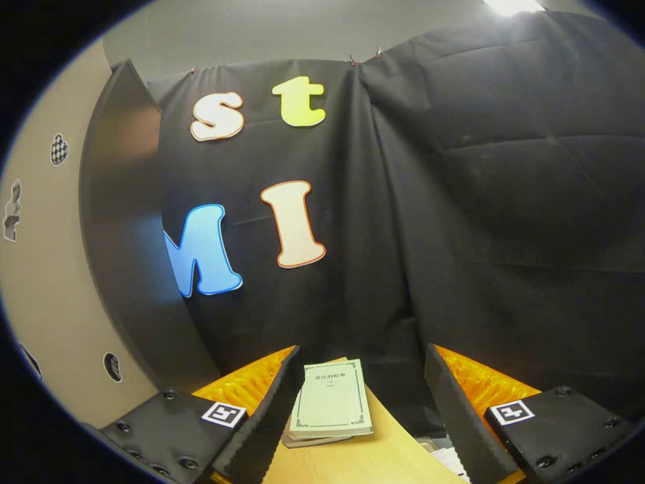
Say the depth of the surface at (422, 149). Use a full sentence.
From where the picture was taken, the surface at (422, 149) is about 25.8 inches away.
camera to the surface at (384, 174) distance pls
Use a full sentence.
The surface at (384, 174) lies at roughly 30.2 inches from the camera.
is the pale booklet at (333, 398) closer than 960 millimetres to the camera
Yep
